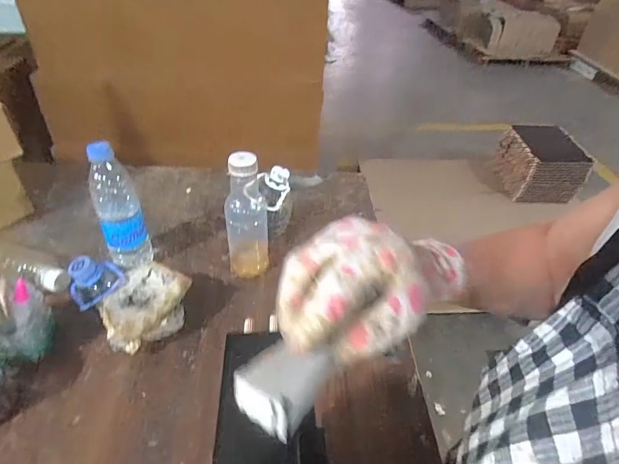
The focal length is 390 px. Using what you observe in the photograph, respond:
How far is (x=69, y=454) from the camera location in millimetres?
429

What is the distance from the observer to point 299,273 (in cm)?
23.0

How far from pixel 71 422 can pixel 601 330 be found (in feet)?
1.718

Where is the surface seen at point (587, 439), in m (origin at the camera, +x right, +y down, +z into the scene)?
(0.133, 0.099, 0.187)

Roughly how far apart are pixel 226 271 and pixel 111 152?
0.249 meters

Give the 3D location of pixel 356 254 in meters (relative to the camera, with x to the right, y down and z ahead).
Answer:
(0.027, 0.013, 0.225)

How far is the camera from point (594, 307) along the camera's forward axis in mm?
208

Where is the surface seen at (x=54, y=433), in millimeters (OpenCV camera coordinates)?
(-289, 228, 442)

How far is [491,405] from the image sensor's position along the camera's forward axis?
0.273 metres

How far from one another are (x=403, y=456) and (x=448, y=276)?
259mm

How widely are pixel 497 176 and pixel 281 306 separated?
2.024 metres

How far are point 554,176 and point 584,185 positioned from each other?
0.163 m

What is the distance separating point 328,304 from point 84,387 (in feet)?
1.411

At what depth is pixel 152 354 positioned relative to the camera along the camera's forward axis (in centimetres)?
52.5

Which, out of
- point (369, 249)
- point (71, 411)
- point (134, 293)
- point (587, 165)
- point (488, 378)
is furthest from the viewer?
point (587, 165)

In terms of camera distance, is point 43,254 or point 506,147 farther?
point 506,147

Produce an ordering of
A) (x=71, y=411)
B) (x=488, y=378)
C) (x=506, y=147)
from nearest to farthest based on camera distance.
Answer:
(x=488, y=378) < (x=71, y=411) < (x=506, y=147)

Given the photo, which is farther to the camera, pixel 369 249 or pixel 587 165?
pixel 587 165

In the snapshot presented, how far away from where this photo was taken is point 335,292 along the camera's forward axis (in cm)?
21.2

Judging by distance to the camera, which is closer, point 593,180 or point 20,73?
point 20,73

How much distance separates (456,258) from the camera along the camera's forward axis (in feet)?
0.982

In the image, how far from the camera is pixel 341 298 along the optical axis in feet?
0.694

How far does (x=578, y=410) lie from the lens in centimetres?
19.6
